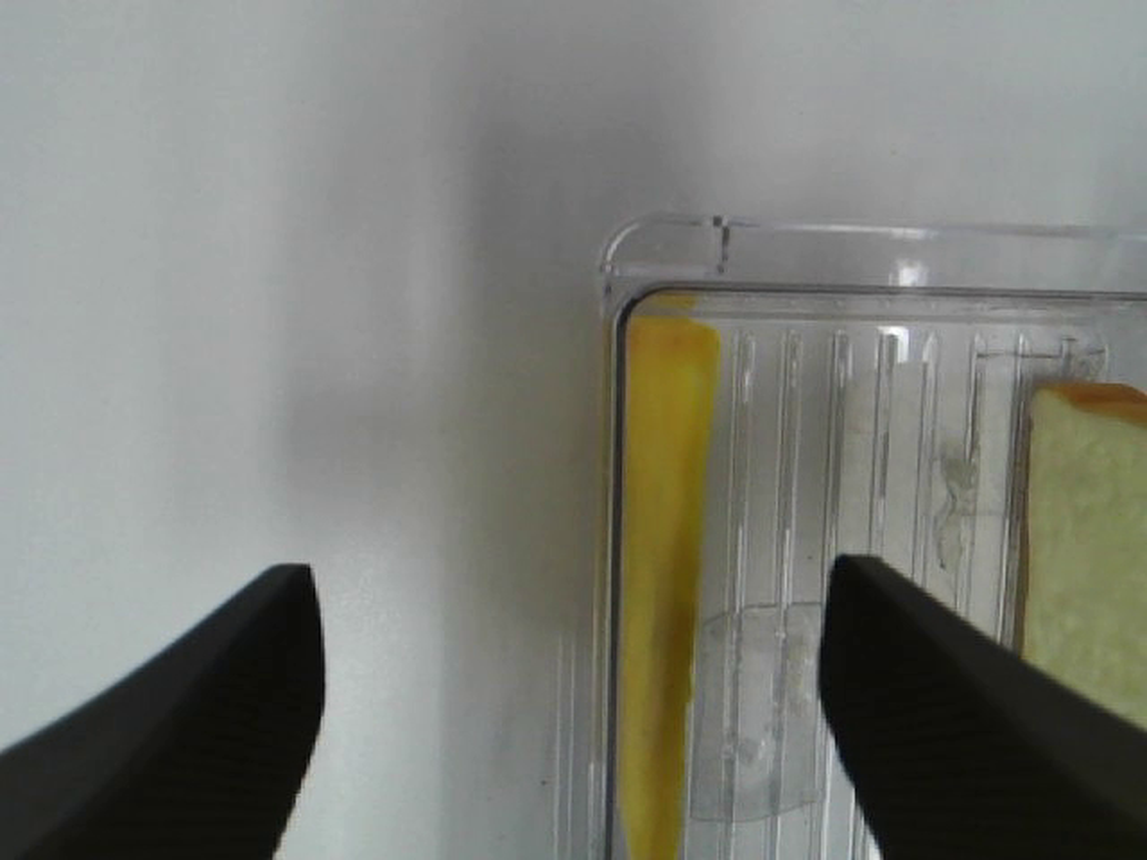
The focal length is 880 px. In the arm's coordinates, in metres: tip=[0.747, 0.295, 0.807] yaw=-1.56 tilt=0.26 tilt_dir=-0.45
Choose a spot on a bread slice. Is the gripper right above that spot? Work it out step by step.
Bread slice: at (1085, 604)
Spot straight below the gripper: (522, 490)
Gap right in the image ≈ 0.117 m
Gap up in the image ≈ -0.020 m
Image right, in the arm's axes = (cos(yaw), sin(yaw)) = (cos(-1.56), sin(-1.56)) = (0.011, -1.000)
Image up, in the arm's axes = (-sin(yaw), cos(yaw)) = (1.000, 0.011)
Move = gap right × image right + gap up × image up = 0.117 × (0.011, -1.000) + (-0.020) × (1.000, 0.011) = (-0.019, -0.117) m
Target = tip + move = (0.747, 0.295) + (-0.019, -0.117) = (0.728, 0.178) m
Distance to move = √((-0.019)² + (-0.117)²) = 0.119 m
Lined up (within 0.02 m)? 0.119 ≥ 0.02, so no
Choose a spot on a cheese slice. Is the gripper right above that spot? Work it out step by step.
Cheese slice: at (671, 353)
Spot straight below the gripper: (522, 490)
Gap right in the image ≈ 0.016 m
Gap up in the image ≈ 0.035 m
Image right, in the arm's axes = (cos(yaw), sin(yaw)) = (cos(-1.56), sin(-1.56)) = (0.011, -1.000)
Image up, in the arm's axes = (-sin(yaw), cos(yaw)) = (1.000, 0.011)
Move = gap right × image right + gap up × image up = 0.016 × (0.011, -1.000) + 0.035 × (1.000, 0.011) = (0.035, -0.016) m
Target = tip + move = (0.747, 0.295) + (0.035, -0.016) = (0.782, 0.279) m
Distance to move = √(0.035² + (-0.016)²) = 0.038 m
Lined up (within 0.02 m)? 0.038 ≥ 0.02, so no
